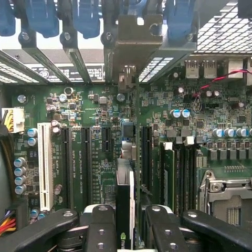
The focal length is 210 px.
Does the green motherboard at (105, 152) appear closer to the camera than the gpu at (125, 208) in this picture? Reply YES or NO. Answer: NO.
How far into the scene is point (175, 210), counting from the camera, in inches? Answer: Roughly 8.6 in.
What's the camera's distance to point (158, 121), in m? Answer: Roughly 0.217 m.
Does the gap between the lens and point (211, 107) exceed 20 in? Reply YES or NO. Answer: NO.
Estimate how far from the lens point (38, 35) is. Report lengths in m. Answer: Roughly 0.098 m.
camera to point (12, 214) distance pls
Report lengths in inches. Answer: Roughly 7.2 in.
